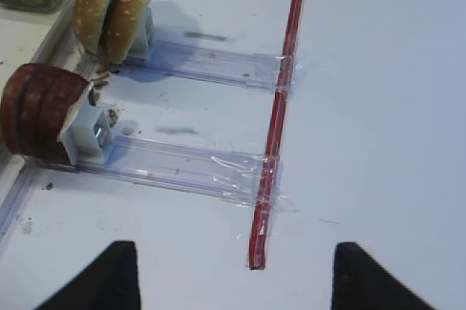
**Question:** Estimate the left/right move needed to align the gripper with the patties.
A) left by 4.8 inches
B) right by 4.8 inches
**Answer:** A

